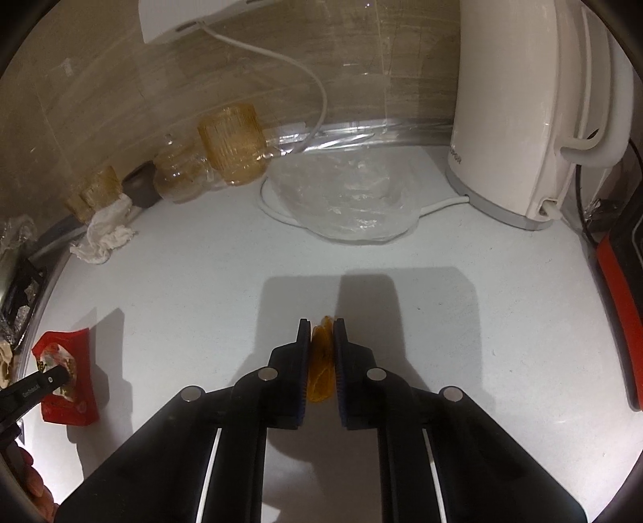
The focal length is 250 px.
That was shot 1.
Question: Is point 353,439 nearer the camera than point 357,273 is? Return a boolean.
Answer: True

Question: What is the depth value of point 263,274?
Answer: 19 cm.

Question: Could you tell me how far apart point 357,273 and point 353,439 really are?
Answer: Around 11 cm, point to point.

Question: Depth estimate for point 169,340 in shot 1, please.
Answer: Depth: 16 cm.

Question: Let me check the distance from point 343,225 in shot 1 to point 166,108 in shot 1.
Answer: ~31 cm

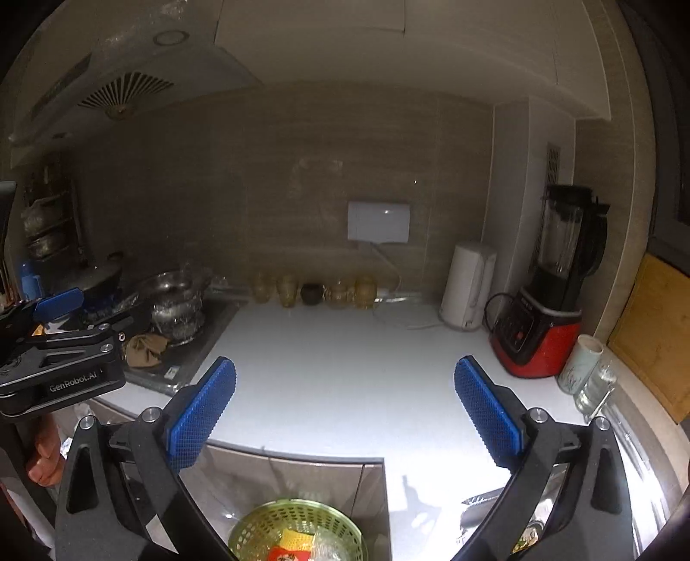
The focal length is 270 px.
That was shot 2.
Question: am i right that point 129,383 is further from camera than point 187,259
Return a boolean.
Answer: False

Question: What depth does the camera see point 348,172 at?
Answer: The depth is 75 cm.

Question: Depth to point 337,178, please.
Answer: Estimated at 76 cm.

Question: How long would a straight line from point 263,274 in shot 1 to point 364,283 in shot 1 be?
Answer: Straight line: 8 cm.

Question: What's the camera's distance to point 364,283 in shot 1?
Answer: It's roughly 17 cm from the lens.

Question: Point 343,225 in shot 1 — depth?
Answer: 18 cm or so.

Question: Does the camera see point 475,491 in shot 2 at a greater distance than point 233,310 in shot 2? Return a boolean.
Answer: False

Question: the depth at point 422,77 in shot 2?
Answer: Point 422,77 in shot 2 sits about 54 cm away.

